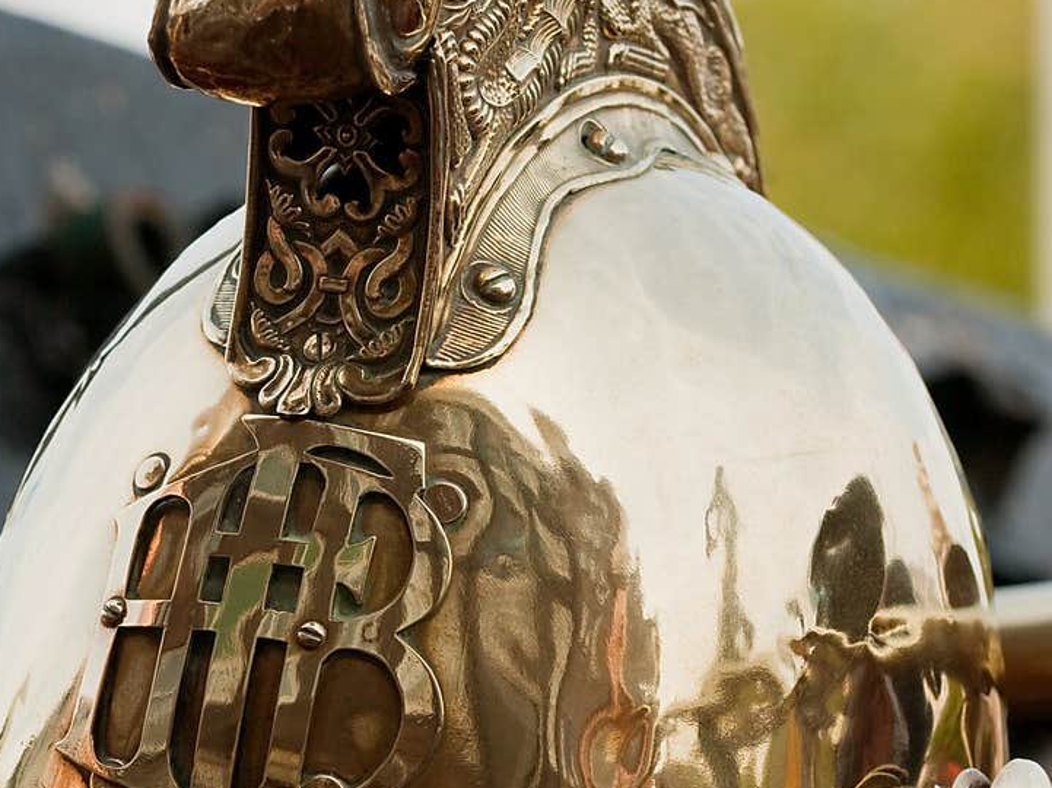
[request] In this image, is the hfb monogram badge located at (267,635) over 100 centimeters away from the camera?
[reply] no
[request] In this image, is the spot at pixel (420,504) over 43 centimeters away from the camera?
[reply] yes
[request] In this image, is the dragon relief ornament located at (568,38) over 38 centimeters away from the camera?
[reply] yes
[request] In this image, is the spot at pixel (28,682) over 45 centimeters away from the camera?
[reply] yes
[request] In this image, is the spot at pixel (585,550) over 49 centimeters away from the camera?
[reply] yes
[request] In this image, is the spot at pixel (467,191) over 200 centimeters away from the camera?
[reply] no
